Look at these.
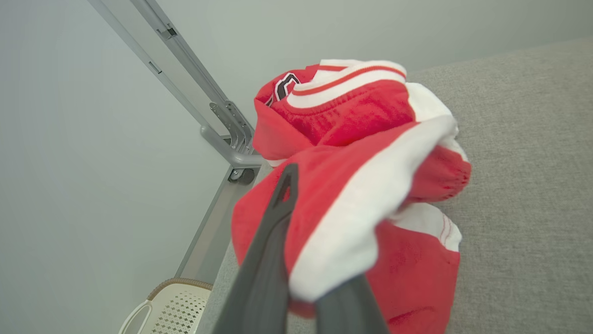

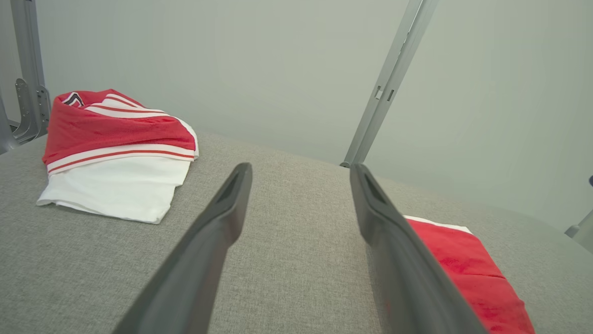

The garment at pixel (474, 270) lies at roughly 25 centimetres from the camera.
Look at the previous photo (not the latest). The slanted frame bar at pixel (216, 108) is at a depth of 71 centimetres.
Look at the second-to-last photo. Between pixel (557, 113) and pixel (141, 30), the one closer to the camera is pixel (557, 113).
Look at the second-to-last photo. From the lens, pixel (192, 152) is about 62 centimetres away.
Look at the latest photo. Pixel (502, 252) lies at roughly 37 centimetres from the camera.
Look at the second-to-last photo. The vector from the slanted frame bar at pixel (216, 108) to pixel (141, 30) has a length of 25 centimetres.
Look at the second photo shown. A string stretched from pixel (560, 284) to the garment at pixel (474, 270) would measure 23 centimetres.
